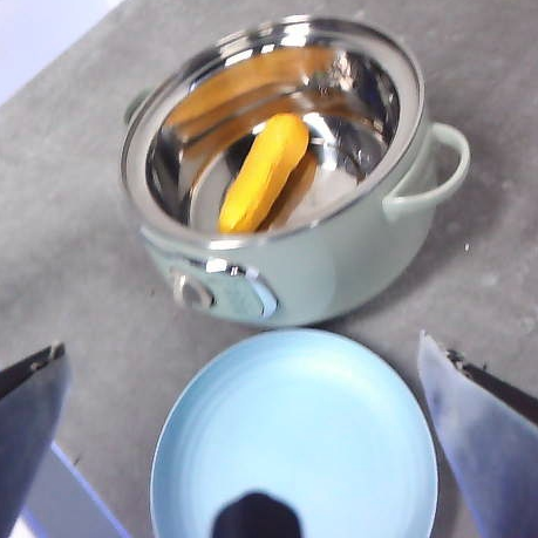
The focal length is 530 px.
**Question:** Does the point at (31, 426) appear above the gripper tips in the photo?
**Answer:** No.

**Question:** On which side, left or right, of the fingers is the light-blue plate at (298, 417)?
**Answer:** Looks like right.

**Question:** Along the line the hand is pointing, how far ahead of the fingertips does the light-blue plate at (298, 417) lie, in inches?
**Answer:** The light-blue plate at (298, 417): 8.4in.

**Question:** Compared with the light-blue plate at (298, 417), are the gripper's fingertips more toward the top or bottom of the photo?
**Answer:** The gripper's fingertips are nearer the top of the photo than the light-blue plate at (298, 417).

